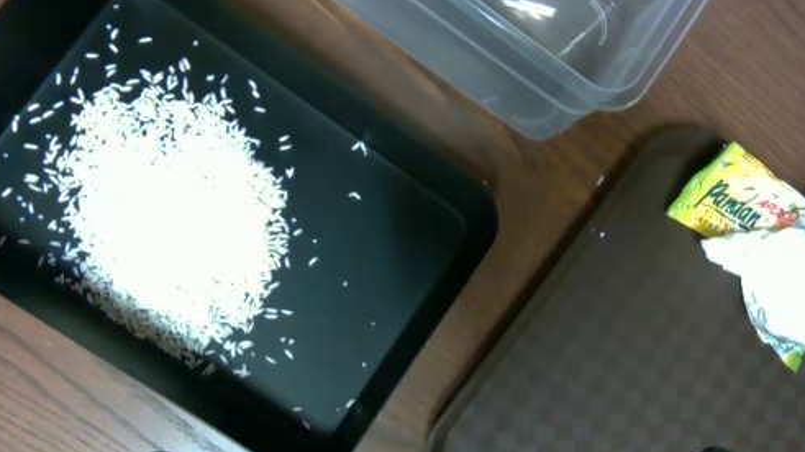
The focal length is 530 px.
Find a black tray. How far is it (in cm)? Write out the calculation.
Position in the image: (400, 241)
Edges: (87, 348), (288, 48)
Size in pixels = √((288 - 87)² + (348 - 48)²) = 361 px
Physical size ≈ 20.6 cm
Distance from the camera = focal length × physical size / size in pixels = 530 × 20.6 / 361 = 30.2 cm
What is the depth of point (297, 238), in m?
0.32
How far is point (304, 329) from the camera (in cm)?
31.5
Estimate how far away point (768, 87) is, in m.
0.37
